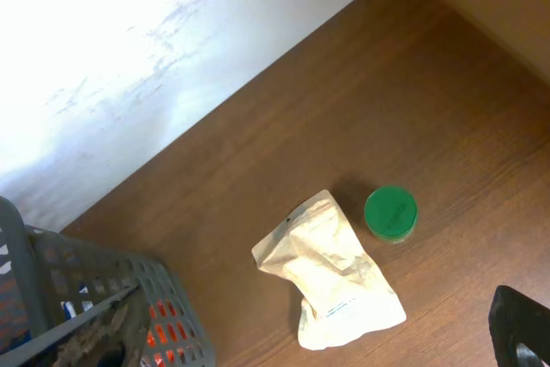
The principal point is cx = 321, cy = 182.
1. How would the fingertips need to move, in mm along the camera axes x right, y up, z forward, to reach the green-lidded jar? Give x, y, z.
(88, 2, 321)
2. Please provide the x, y, z coordinates, in mm, of the white pouch in a frame centered at the closed fingertips of the gripper and aligned with the camera (x right, y up, z forward).
(-17, -63, 376)
